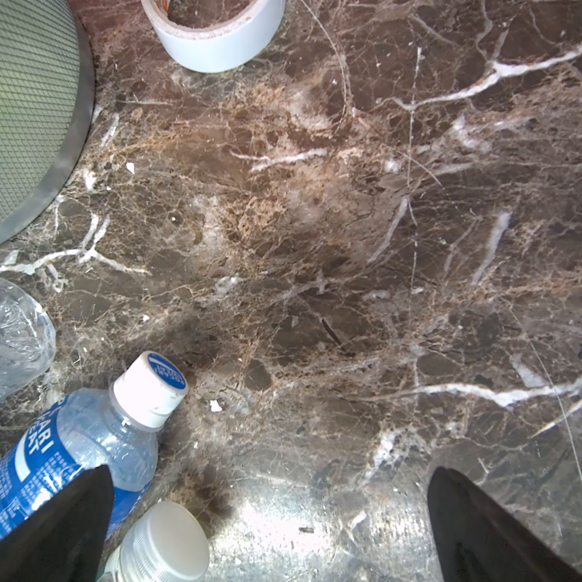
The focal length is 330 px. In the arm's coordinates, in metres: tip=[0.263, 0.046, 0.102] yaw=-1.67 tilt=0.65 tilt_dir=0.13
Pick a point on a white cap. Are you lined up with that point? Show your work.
White cap: pixel (150, 389)
Spot straight below the gripper: (292, 424)
Gap right in the picture ≈ -0.061 m
Gap up in the picture ≈ 0.021 m
Picture right, in the arm's axes = (cos(yaw), sin(yaw)) = (cos(-1.67), sin(-1.67)) = (-0.099, -0.995)
Picture up, in the arm's axes = (-sin(yaw), cos(yaw)) = (0.995, -0.099)
Move = gap right × picture right + gap up × picture up = -0.061 × (-0.099, -0.995) + 0.021 × (0.995, -0.099) = (0.027, 0.059) m
Target = tip + move = (0.263, 0.046) + (0.027, 0.059) = (0.290, 0.105) m
Length of the move = √(0.027² + 0.059²) = 0.065 m
Lined up (within 0.02 m)? 0.065 ≥ 0.02, so no
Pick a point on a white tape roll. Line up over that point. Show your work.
White tape roll: pixel (215, 49)
Spot straight below the gripper: (292, 424)
Gap right in the picture ≈ -0.041 m
Gap up in the picture ≈ 0.211 m
Picture right, in the arm's axes = (cos(yaw), sin(yaw)) = (cos(-1.67), sin(-1.67)) = (-0.099, -0.995)
Picture up, in the arm's axes = (-sin(yaw), cos(yaw)) = (0.995, -0.099)
Move = gap right × picture right + gap up × picture up = -0.041 × (-0.099, -0.995) + 0.211 × (0.995, -0.099) = (0.214, 0.020) m
Target = tip + move = (0.263, 0.046) + (0.214, 0.020) = (0.477, 0.066) m
Length of the move = √(0.214² + 0.020²) = 0.215 m
Lined up to begin with (within 0.02 m)? 0.215 ≥ 0.02, so no
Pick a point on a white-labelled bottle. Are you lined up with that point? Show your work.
White-labelled bottle: pixel (98, 427)
Spot straight below the gripper: (292, 424)
Gap right in the picture ≈ -0.084 m
Gap up in the picture ≈ 0.006 m
Picture right, in the arm's axes = (cos(yaw), sin(yaw)) = (cos(-1.67), sin(-1.67)) = (-0.099, -0.995)
Picture up, in the arm's axes = (-sin(yaw), cos(yaw)) = (0.995, -0.099)
Move = gap right × picture right + gap up × picture up = -0.084 × (-0.099, -0.995) + 0.006 × (0.995, -0.099) = (0.014, 0.083) m
Target = tip + move = (0.263, 0.046) + (0.014, 0.083) = (0.277, 0.129) m
Length of the move = √(0.014² + 0.083²) = 0.084 m
Lined up (within 0.02 m)? 0.084 ≥ 0.02, so no
